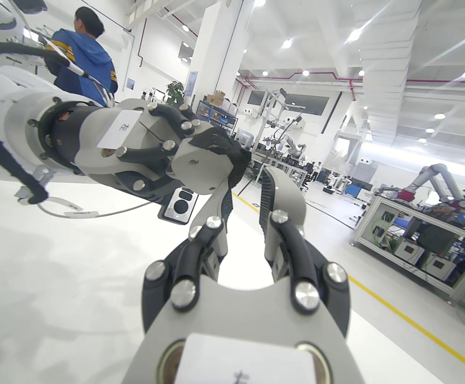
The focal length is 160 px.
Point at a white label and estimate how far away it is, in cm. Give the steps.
Pixel: (126, 119)
Opposite edges: (107, 149), (133, 110)
Size in the image = sqrt((133 - 107)^2 + (149 - 110)^2) = 47 px
Actual size: about 3.8 cm
Depth = focal length * actual size / size in the image = 160 * 3.8 / 47 = 12.9 cm
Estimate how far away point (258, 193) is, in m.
3.547
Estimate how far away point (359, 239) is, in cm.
265.3
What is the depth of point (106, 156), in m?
0.118
